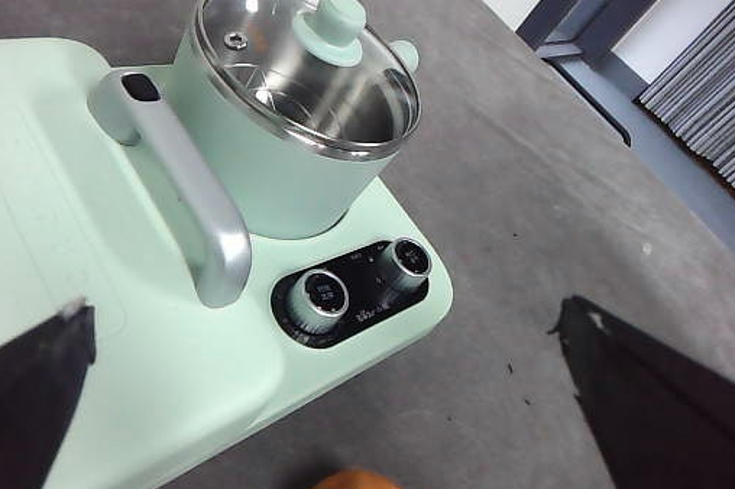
the lid depth (from camera) - 41 cm
gripper opening for the knob at pixel (x=319, y=298) - 4 cm
the lid at pixel (x=292, y=52) / the knob at pixel (x=319, y=298) distance - 15 cm
